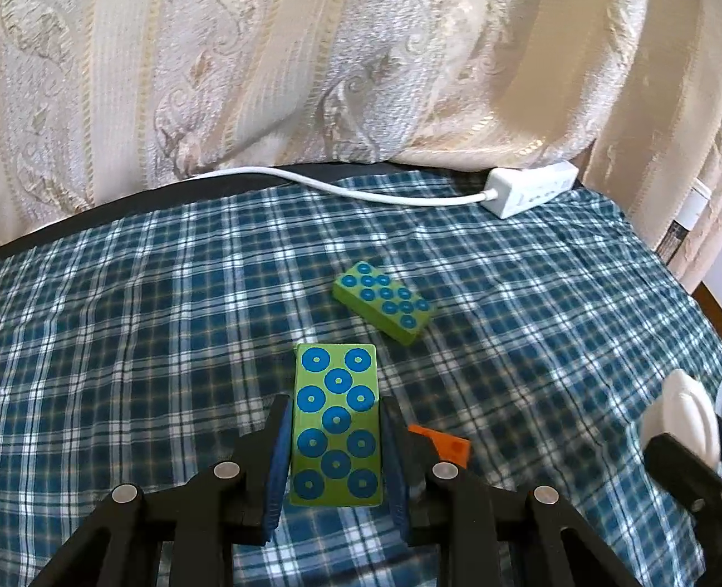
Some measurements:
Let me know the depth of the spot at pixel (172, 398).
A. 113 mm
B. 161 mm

B

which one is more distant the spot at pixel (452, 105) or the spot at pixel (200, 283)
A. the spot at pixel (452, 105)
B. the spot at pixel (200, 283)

A

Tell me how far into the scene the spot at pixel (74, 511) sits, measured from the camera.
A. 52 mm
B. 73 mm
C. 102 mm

C

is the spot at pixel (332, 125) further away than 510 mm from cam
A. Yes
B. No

B

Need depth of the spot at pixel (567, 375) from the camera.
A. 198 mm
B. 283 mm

A

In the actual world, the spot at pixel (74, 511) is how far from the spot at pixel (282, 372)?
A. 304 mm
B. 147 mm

B

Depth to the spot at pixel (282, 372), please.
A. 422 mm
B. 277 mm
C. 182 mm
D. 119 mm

C

